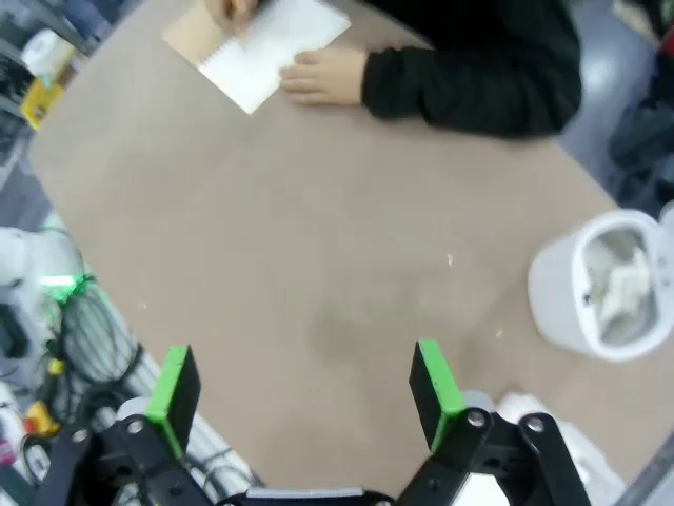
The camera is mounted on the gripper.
Depth estimate for the point at x=130, y=20, please. Use centimeters.

~57.7 cm

Let me know the depth of the spiral notebook near x=273, y=50. Use centimeters.

~50.9 cm

I'd like the distance from the camera to the point at x=337, y=312. Use centimeters.

~46.2 cm

in the picture how much farther away the point at x=605, y=133 is than the point at x=248, y=83
Use centimeters.

~74.5 cm

Find the distance between the point at x=402, y=322 and the camera. Use centimeters.

~44.9 cm

